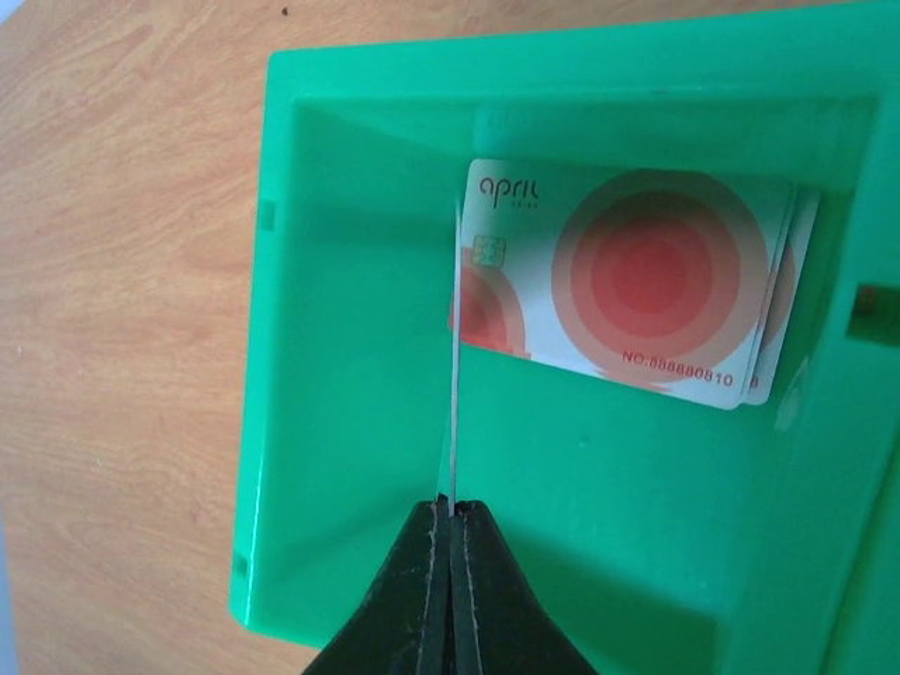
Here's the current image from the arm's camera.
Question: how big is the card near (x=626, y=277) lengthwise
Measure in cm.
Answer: 8.4 centimetres

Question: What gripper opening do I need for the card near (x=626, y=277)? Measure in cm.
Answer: 5.5 centimetres

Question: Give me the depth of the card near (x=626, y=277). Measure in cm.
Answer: 14.4 centimetres

